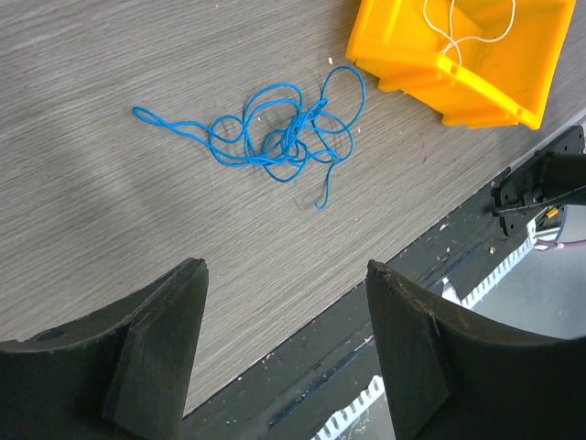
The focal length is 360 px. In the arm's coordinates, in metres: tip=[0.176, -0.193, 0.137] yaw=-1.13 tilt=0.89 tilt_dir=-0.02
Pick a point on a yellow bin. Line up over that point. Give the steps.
Yellow bin: pixel (399, 52)
Spot straight below the gripper: (203, 230)
Error right in the image ≈ 0.123 m
Error up in the image ≈ 0.124 m
Image right, in the arm's axes = (cos(yaw), sin(yaw)) = (cos(-1.13), sin(-1.13)) = (0.427, -0.904)
Image up, in the arm's axes = (-sin(yaw), cos(yaw)) = (0.904, 0.427)
Move = error right × image right + error up × image up = 0.123 × (0.427, -0.904) + 0.124 × (0.904, 0.427) = (0.165, -0.058) m
Target = tip + move = (0.176, -0.193) + (0.165, -0.058) = (0.341, -0.251) m
Distance to move = √(0.165² + (-0.058)²) = 0.175 m
Lined up before moving (within 0.02 m)? 0.175 ≥ 0.02, so no
